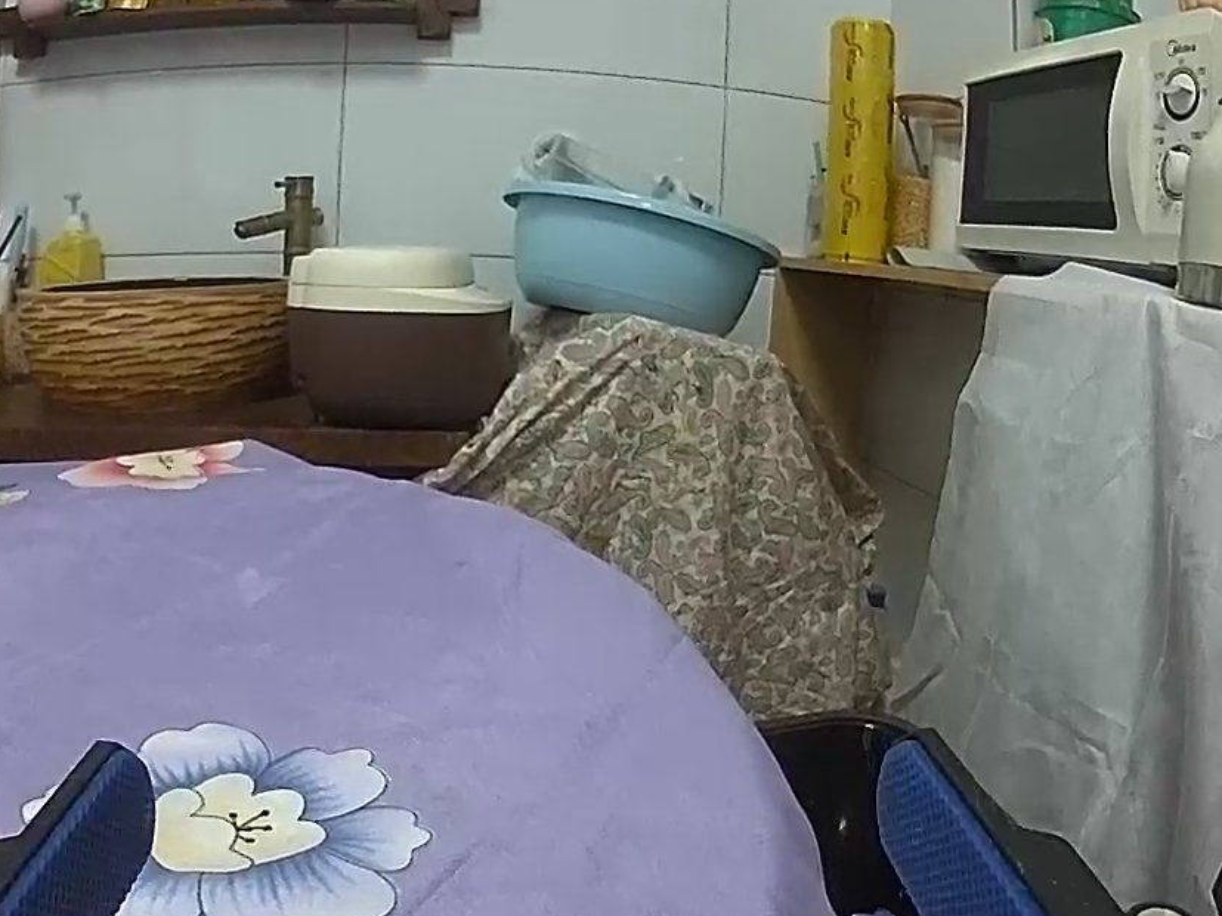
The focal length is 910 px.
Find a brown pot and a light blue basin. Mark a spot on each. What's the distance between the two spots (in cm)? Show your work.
Brown pot: at (404, 339), depth ≈ 89.1 cm
Light blue basin: at (640, 250), depth ≈ 98.0 cm
Gap in the image plane ≈ 27.5 cm
Depth gap = 98.0 - 89.1 = 8.9 cm
Total distance = √(gap in the image plane² + depth gap²) = √(27.5² + 8.9²) = 28.9 cm
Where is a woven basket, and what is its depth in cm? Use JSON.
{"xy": [152, 339], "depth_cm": 92.7}
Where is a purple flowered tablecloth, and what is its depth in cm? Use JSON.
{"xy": [248, 619], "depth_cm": 44.6}
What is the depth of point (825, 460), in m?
1.049
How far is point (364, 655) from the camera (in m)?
0.418
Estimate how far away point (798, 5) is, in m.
1.275
